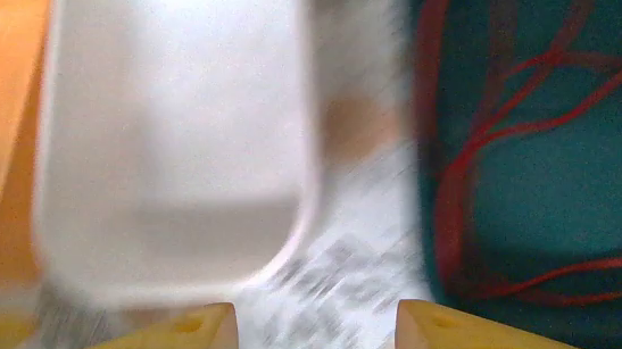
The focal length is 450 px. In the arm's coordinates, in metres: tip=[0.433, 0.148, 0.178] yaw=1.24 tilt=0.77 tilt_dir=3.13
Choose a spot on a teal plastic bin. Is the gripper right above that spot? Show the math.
Teal plastic bin: pixel (581, 200)
Where the gripper would land: (401, 298)
Gap right in the image ≈ 0.093 m
Gap up in the image ≈ 0.046 m
Image right, in the arm's axes = (cos(yaw), sin(yaw)) = (cos(1.24), sin(1.24)) = (0.325, 0.946)
Image up, in the arm's axes = (-sin(yaw), cos(yaw)) = (-0.946, 0.325)
Move = gap right * image right + gap up * image up = 0.093 * (0.325, 0.946) + 0.046 * (-0.946, 0.325) = (-0.013, 0.103) m
Goal = tip + move = (0.433, 0.148) + (-0.013, 0.103) = (0.420, 0.251) m
Length of the move = sqrt((-0.013)^2 + 0.103^2) = 0.104 m
Lined up (within 0.02 m)? 0.104 >= 0.02, so no
